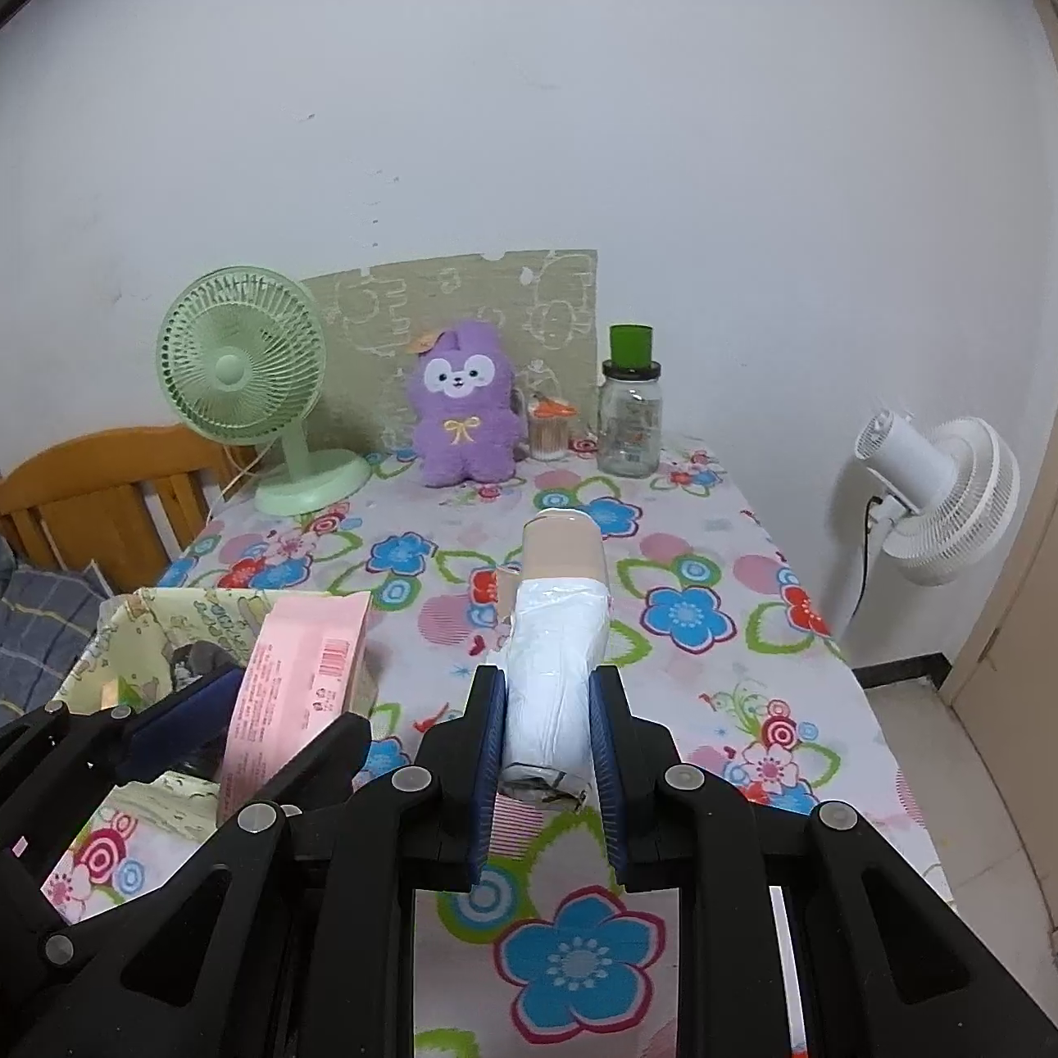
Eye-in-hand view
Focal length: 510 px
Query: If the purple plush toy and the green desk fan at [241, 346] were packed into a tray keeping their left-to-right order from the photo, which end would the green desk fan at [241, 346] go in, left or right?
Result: left
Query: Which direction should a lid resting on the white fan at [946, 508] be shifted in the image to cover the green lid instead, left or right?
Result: left
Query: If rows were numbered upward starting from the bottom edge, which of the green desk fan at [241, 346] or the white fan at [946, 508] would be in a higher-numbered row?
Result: the green desk fan
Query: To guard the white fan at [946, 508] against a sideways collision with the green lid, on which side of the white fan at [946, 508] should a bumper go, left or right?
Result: left
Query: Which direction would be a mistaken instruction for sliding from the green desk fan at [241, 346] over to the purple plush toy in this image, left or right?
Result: left
